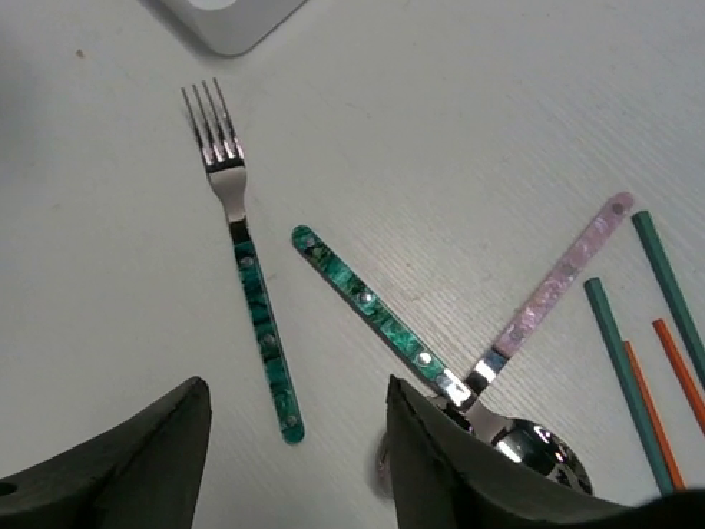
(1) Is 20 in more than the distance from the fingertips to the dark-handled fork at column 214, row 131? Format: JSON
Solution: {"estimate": true}
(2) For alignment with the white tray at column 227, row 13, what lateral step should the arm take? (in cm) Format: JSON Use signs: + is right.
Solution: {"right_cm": -5.0}
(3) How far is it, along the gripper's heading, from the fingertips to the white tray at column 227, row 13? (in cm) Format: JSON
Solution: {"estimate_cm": 26.1}
